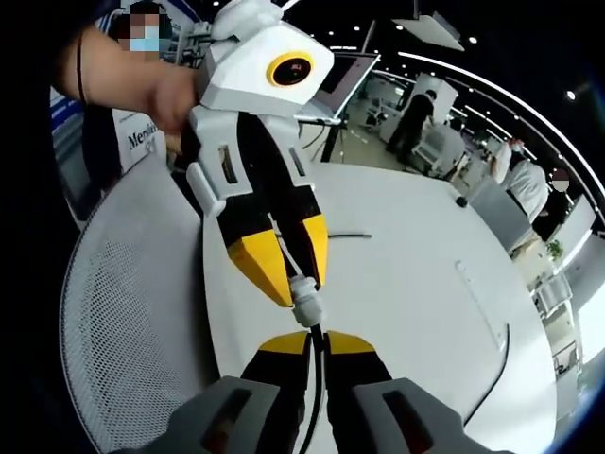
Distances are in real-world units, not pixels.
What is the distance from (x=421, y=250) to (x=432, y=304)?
15.0 centimetres

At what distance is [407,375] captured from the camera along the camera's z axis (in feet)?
0.75

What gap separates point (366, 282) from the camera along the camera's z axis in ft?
1.11

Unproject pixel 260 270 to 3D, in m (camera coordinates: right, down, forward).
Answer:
(-0.027, 0.019, 0.102)

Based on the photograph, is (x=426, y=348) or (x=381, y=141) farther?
(x=381, y=141)

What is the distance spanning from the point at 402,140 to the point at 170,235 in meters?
3.62

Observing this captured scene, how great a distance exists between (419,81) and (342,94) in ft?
15.75

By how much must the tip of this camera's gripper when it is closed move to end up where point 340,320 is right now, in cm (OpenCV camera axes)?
(4.1, 6.7, 15.4)

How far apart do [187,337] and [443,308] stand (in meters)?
0.46

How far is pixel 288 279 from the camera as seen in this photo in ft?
0.39

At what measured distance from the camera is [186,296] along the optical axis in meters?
0.25

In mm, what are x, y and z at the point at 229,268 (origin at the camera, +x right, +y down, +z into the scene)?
(-128, 53, 293)

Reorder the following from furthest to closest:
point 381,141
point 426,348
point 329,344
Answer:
point 381,141
point 426,348
point 329,344

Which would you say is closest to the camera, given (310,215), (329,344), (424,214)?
(329,344)

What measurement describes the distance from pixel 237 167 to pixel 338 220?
1.139 ft

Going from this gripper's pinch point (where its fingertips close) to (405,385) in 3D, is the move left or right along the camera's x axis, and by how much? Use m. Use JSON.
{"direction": "right", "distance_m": 0.026}

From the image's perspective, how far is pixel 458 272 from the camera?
0.42m

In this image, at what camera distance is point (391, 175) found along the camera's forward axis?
697mm

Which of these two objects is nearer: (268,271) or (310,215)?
(268,271)

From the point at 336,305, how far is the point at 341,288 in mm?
32

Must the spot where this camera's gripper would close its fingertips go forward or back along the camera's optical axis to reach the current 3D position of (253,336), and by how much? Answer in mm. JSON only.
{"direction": "forward", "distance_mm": 108}

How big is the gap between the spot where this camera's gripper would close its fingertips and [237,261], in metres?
0.07

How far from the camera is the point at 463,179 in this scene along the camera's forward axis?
3.50 m

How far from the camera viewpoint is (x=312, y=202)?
0.14 meters

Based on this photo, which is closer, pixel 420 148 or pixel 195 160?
pixel 195 160

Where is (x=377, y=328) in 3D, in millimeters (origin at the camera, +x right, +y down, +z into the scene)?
(106, 149, 280)

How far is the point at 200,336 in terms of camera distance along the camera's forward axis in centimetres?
22.3
